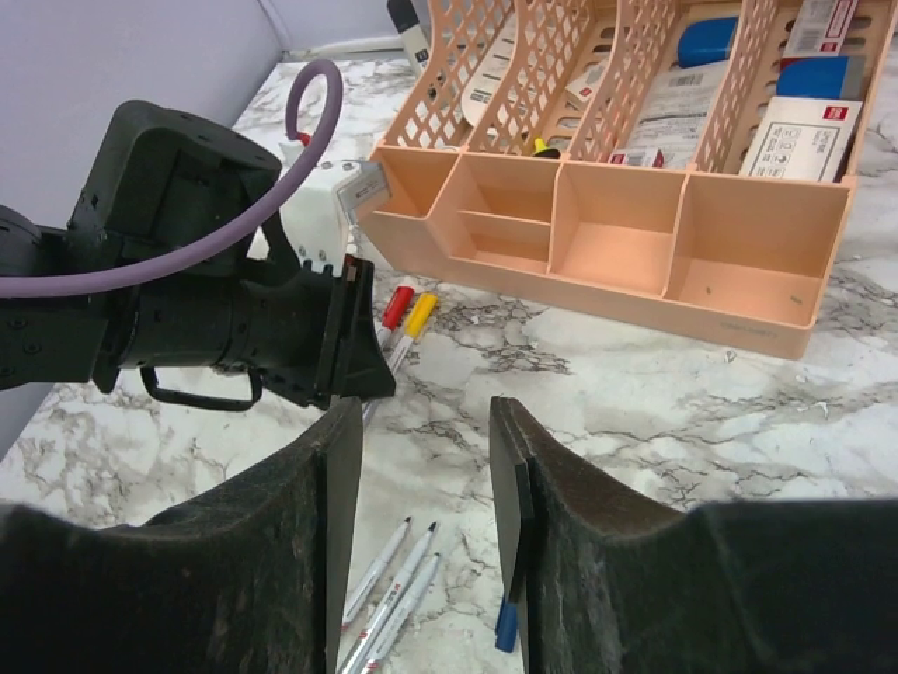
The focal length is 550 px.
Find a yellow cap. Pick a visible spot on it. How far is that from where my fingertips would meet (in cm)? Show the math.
Where the fingertips would meet: at (426, 407), depth: about 14.9 cm
Yellow cap: at (425, 302), depth: about 45.1 cm
Forward = object depth - fingertip depth = 45.1 - 14.9 = 30.2 cm
Right of the fingertips: about -1.4 cm
Down from the fingertips: about -4.8 cm
Distance = sqrt(forward^2 + right^2 + down^2) = sqrt(30.2^2 + (-1.4)^2 + (-4.8)^2) = 30.6 cm
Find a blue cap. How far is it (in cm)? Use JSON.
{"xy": [834, 76], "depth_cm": 39.1}
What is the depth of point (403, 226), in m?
0.41
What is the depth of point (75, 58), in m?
0.59
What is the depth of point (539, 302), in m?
0.42
